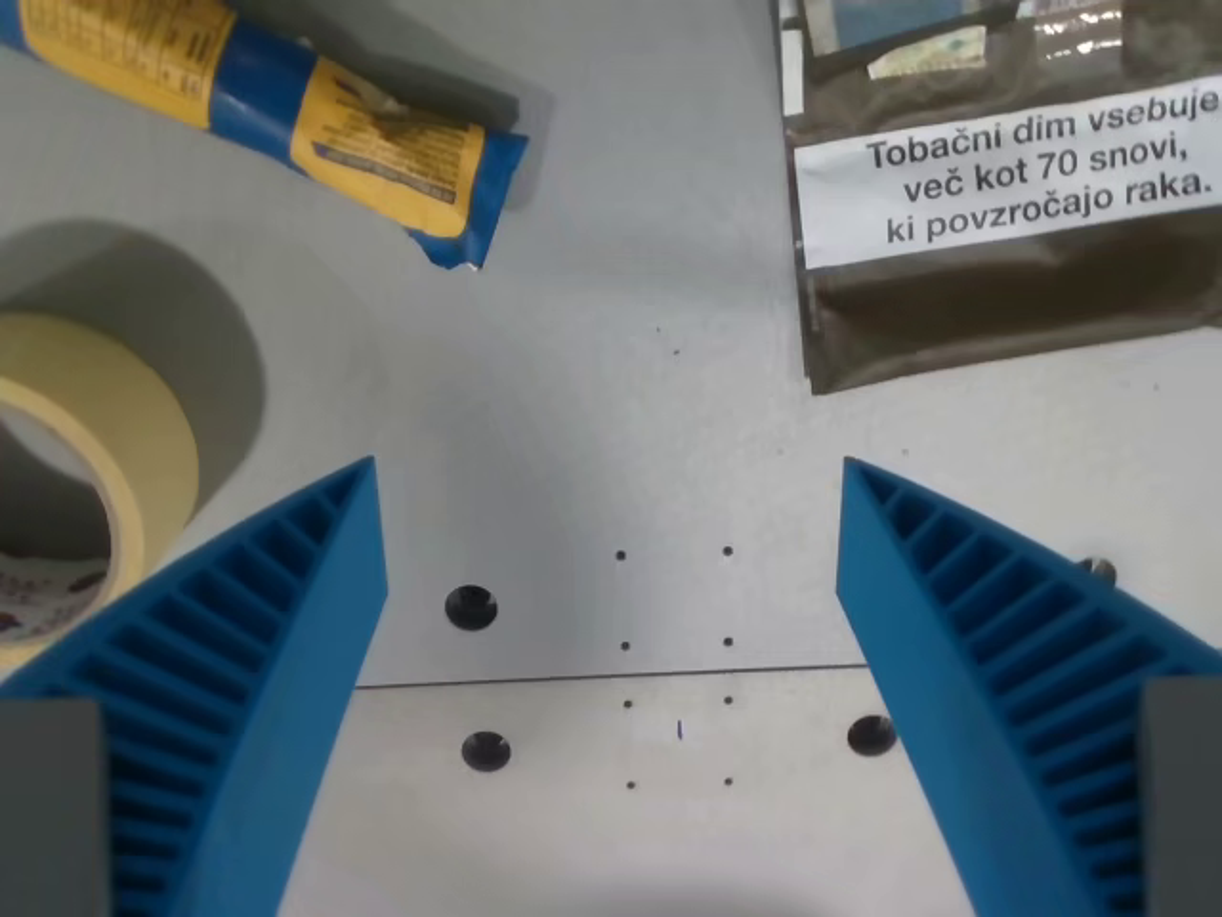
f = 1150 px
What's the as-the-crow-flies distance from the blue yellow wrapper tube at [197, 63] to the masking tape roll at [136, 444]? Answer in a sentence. They're about 107mm apart.
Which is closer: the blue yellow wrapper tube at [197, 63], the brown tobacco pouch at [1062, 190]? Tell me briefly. The blue yellow wrapper tube.
